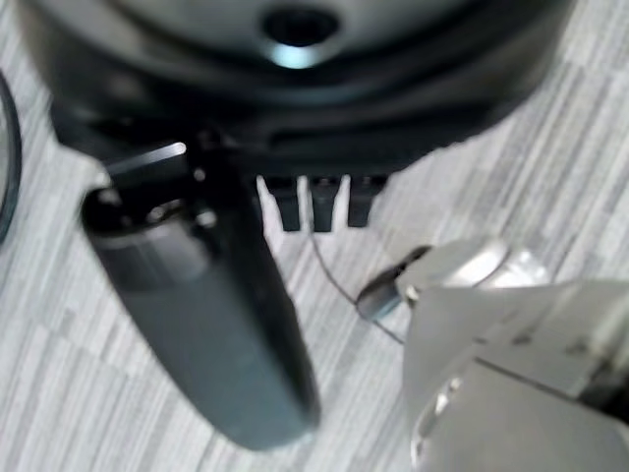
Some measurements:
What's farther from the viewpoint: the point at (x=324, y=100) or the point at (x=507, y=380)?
The point at (x=507, y=380)

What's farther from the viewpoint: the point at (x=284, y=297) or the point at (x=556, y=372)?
The point at (x=556, y=372)

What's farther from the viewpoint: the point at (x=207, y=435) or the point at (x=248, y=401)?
The point at (x=207, y=435)

